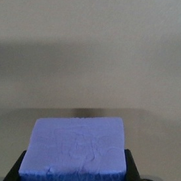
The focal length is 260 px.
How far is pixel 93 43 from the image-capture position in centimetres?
20.0

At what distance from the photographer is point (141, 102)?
21.1cm

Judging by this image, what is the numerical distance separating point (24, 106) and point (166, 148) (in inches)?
5.01

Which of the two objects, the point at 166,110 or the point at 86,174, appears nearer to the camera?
the point at 86,174

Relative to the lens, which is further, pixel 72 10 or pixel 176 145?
pixel 176 145

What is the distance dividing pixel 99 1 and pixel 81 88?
72mm

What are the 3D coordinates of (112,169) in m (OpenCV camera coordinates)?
(0.011, 0.038, 0.128)

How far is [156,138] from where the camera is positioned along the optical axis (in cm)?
22.0

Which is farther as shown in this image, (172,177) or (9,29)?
(172,177)

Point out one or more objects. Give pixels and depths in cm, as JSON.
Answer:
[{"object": "purple block", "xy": [76, 161], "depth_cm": 13.4}]

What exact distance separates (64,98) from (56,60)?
33 mm

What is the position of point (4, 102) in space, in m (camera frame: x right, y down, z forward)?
(-0.076, 0.010, 0.226)

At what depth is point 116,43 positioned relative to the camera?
199mm

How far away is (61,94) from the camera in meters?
0.22

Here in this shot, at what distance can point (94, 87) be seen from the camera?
0.693 ft

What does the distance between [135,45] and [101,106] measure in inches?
2.29

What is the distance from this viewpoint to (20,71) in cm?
21.5

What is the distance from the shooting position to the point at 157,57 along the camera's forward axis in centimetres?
19.8
